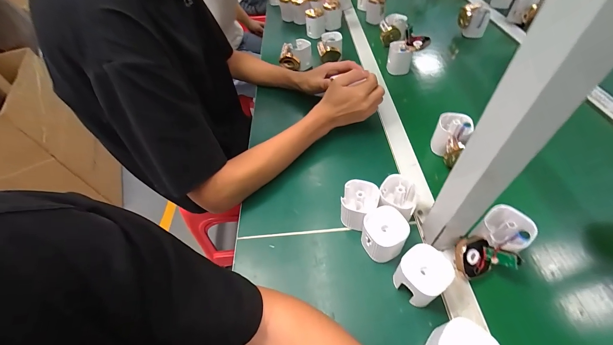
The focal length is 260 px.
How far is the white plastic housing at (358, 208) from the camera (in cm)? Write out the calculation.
Edge pixels: (360, 179), (360, 231)
Actual size ≈ 8.2 cm
Size in pixels = 231 - 179 = 52 px
Depth = focal length × actual size / size in pixels = 260 × 8.2 / 52 = 41.0 cm
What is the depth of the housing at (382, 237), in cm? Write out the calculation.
Edge pixels: (384, 205), (384, 262)
Actual size ≈ 8.3 cm
Size in pixels = 262 - 205 = 57 px
Depth = focal length × actual size / size in pixels = 260 × 8.3 / 57 = 37.9 cm
